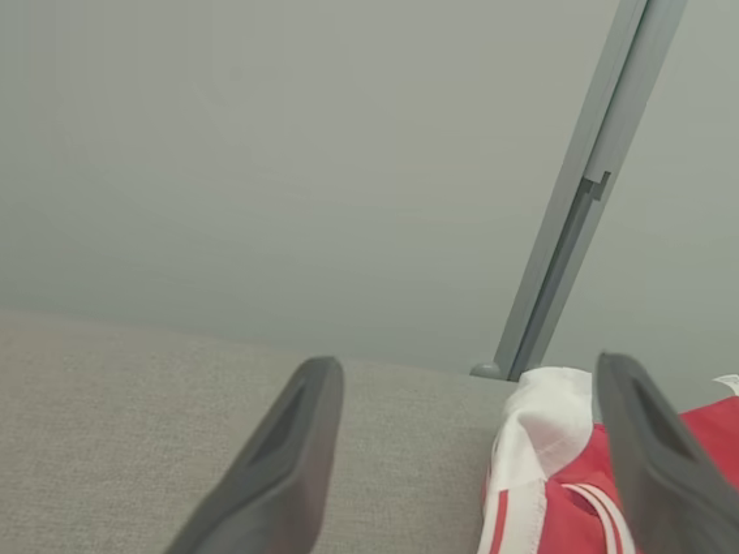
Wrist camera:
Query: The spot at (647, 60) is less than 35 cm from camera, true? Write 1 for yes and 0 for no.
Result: 0
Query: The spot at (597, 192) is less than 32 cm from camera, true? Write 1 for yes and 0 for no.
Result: 0
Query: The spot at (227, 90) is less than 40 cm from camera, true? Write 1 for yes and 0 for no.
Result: 0
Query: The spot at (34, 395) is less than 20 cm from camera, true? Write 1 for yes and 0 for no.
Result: 0
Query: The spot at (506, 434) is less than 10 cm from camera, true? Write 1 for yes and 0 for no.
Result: 0
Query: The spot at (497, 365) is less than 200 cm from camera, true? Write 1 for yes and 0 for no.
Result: 1
